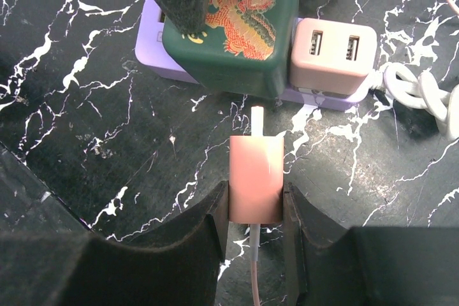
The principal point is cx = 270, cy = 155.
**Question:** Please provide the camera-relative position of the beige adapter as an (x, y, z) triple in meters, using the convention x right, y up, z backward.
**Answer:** [0.031, 0.053, -0.133]

